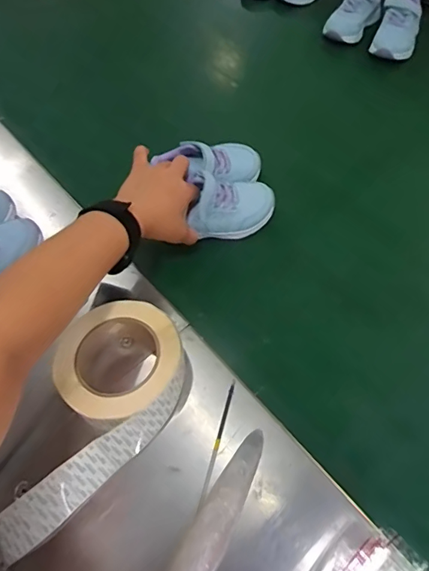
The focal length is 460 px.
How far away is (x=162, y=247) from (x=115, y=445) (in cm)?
25.1

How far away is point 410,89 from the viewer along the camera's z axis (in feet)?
2.461

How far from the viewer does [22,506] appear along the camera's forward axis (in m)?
0.413

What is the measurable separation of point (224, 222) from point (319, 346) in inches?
7.53

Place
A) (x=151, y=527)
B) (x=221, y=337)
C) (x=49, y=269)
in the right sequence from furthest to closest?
(x=221, y=337) → (x=151, y=527) → (x=49, y=269)

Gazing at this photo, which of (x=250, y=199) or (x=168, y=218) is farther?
(x=250, y=199)

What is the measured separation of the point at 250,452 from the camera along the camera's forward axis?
1.434ft

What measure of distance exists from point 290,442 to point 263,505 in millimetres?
60

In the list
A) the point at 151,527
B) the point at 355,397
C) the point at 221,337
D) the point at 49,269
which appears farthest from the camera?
the point at 221,337

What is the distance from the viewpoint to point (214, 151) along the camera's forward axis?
592 millimetres

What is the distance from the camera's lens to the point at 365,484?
1.431 ft

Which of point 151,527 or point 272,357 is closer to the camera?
point 151,527

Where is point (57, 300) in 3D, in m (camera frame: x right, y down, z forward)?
(-0.122, 0.011, 0.372)

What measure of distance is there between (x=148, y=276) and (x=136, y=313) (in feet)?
0.298

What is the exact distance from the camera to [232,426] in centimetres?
45.3

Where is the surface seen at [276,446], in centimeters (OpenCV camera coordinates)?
(5.9, 15.1, 44.1)

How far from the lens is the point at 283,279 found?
1.734ft

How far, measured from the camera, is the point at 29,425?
0.502 m

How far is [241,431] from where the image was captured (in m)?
0.448

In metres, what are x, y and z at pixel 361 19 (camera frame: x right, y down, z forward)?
(0.266, -0.482, 0.797)

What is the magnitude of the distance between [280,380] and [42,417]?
253 millimetres

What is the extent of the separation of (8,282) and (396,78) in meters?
0.721

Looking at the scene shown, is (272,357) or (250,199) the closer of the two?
(272,357)
